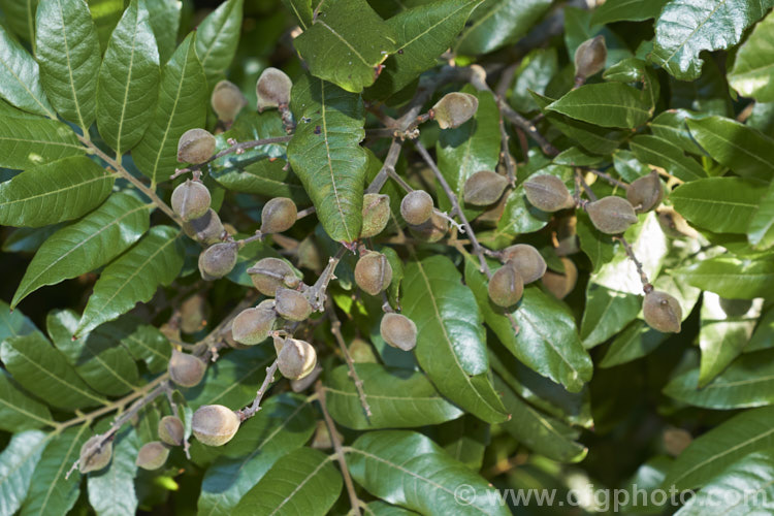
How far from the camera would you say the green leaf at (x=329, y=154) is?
285mm
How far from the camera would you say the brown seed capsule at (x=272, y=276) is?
297mm
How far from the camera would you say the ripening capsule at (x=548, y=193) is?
315mm
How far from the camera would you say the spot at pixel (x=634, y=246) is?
328mm
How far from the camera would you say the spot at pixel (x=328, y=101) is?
295mm
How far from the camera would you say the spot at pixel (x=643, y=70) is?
320mm
